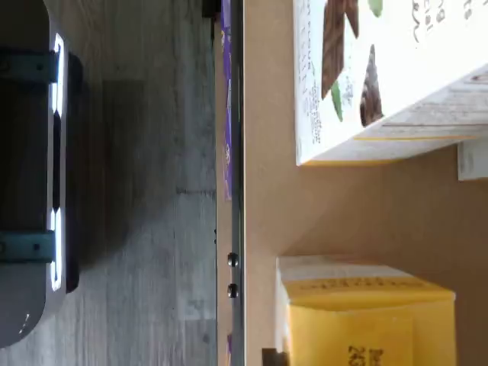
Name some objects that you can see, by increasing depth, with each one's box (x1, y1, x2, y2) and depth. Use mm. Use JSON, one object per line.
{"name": "white cardboard box", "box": [294, 0, 488, 165], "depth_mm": 132}
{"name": "purple package", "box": [221, 0, 232, 200], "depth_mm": 717}

